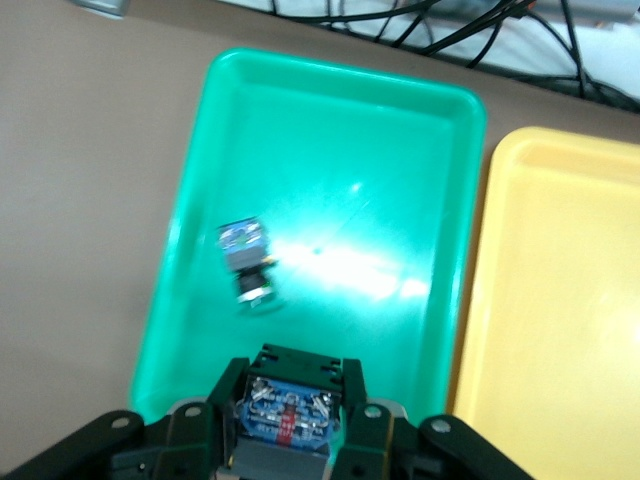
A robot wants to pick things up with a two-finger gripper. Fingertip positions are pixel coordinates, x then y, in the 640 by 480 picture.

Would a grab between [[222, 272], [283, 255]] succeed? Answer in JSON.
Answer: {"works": true}

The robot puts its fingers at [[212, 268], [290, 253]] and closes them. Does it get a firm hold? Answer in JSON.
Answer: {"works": true}

